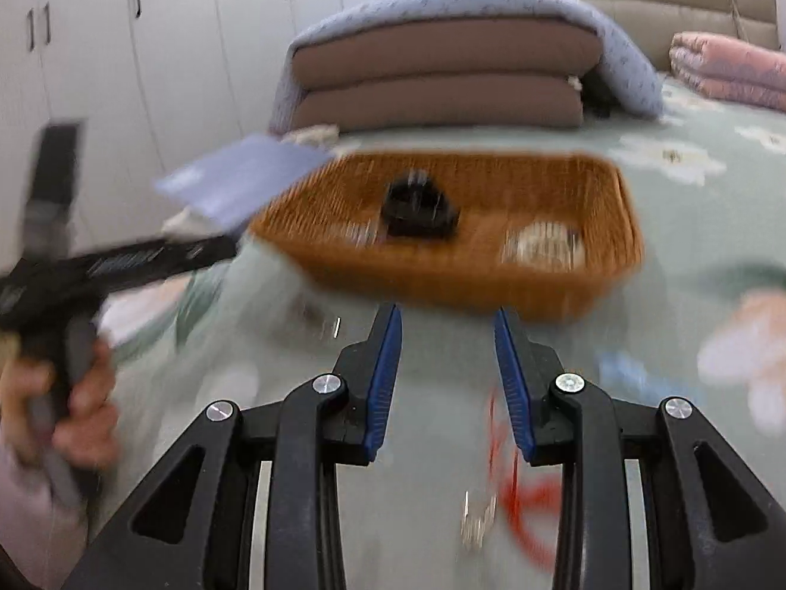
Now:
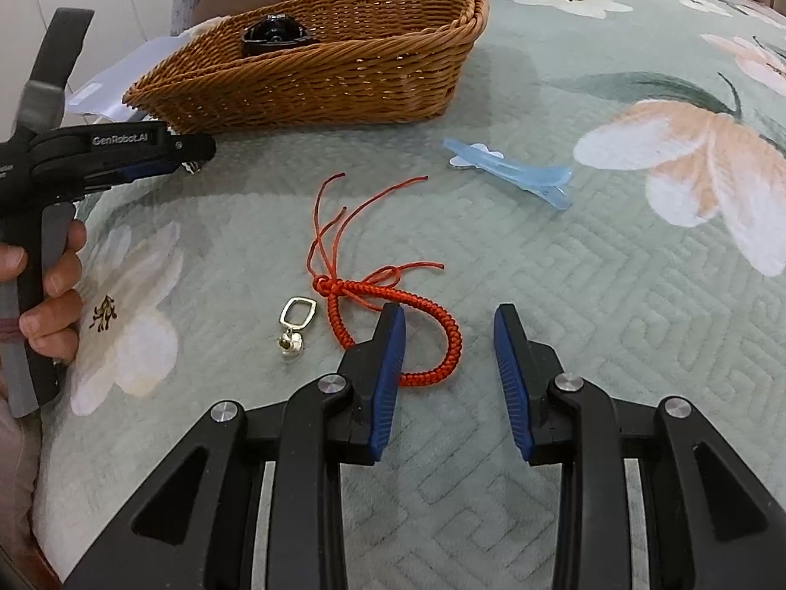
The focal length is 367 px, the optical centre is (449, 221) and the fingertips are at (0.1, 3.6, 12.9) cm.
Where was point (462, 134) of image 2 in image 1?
[604, 339]
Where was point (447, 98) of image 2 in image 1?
[592, 309]
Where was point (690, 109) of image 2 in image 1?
[784, 301]
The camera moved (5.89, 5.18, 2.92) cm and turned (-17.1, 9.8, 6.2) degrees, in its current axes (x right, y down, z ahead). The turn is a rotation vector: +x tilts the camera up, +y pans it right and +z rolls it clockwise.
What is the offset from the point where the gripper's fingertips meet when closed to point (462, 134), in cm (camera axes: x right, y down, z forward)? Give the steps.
In image 1: (604, 339)
Lens distortion: too large to triangulate
Depth ≈ 20.6 cm
Right of the camera = (x - centre x) · depth / focal length = (462 - 449) · 20.6 / 367 = 0.7 cm
Down from the camera = (y - centre y) · depth / focal length = (134 - 221) · 20.6 / 367 = -4.9 cm
Offset = (right, down, depth) - fingertips = (0.7, -4.9, 20.6) - (0.1, 3.6, 12.9) = (0.6, -8.5, 7.7) cm
Would closing now pinch that exact spot? no
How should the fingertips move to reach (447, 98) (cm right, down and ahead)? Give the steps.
In image 1: (592, 309)
Lens distortion: too large to triangulate
Depth ≈ 21.6 cm
Right of the camera ≈ -0.1 cm
Down from the camera ≈ -7.5 cm
Offset = (right, down, depth) - fingertips = (-0.1, -7.5, 21.6) - (0.1, 3.6, 12.9) = (-0.2, -11.1, 8.7) cm
Would closing now pinch that exact spot? no
